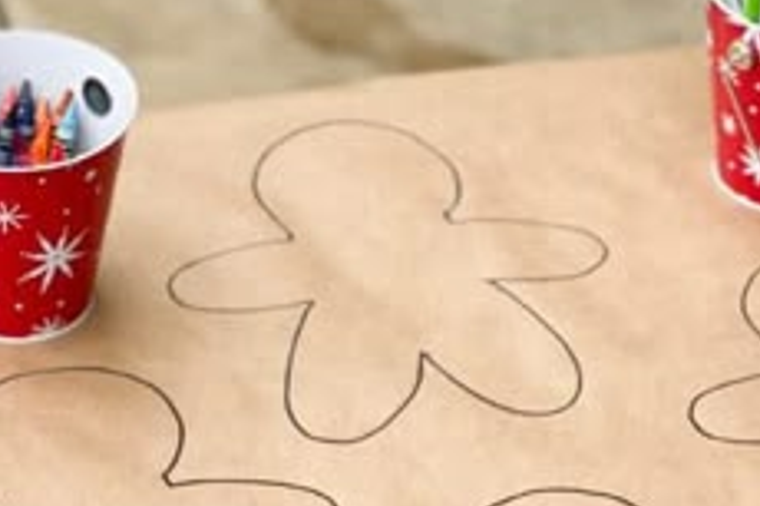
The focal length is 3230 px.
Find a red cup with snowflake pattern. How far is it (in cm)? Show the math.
Location: (4, 203)
Opposite edges: (11, 31), (21, 338)
Apparent size = sqrt((21 - 11)^2 + (338 - 31)^2) = 307 px
Real size: about 13.0 cm
Distance = focal length * real size / apparent size = 3230 * 13.0 / 307 = 136.8 cm
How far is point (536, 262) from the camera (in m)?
1.43
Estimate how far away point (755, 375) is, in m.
1.37
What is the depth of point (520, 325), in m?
1.40
